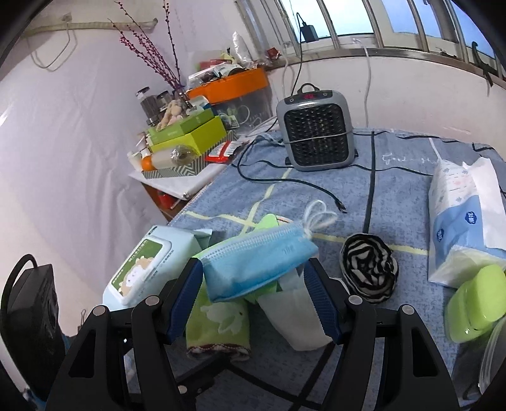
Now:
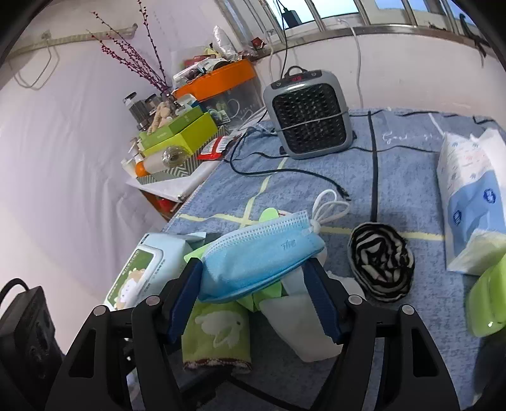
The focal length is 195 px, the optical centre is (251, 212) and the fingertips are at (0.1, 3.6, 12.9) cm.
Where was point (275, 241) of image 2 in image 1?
[276, 246]
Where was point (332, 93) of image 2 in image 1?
[339, 114]
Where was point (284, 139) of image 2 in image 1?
[290, 151]
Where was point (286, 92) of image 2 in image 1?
[298, 108]
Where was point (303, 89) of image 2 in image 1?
[314, 107]
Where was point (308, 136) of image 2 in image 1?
[313, 151]
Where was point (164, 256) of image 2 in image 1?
[173, 247]
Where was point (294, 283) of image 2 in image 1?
[289, 281]
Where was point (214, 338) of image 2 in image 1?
[219, 325]
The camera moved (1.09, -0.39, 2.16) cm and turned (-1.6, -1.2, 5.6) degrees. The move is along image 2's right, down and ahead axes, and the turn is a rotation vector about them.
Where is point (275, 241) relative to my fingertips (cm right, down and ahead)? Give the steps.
Same point in image 1: (276, 246)
Lens distortion: too large to triangulate
Estimated depth ≈ 11.5 cm
Right of the camera = (x - centre x) · depth / focal length = (275 - 251) · 11.5 / 195 = 1.4 cm
Down from the camera = (y - centre y) · depth / focal length = (241 - 212) · 11.5 / 195 = 1.7 cm
Offset = (right, down, depth) - fingertips = (1.4, 1.7, 11.5) - (0.1, 3.6, 12.9) = (1.3, -1.9, -1.4) cm
Is that point where the fingertips would close? no
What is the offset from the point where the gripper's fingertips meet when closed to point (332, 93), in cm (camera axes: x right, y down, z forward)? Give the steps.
Same point in image 1: (339, 114)
Lens distortion: too large to triangulate
Estimated depth ≈ 21.2 cm
Right of the camera ≈ 10.9 cm
Down from the camera ≈ -16.0 cm
Offset = (right, down, depth) - fingertips = (10.9, -16.0, 21.2) - (0.1, 3.6, 12.9) = (10.8, -19.6, 8.3) cm
Is that point where the fingertips would close? no
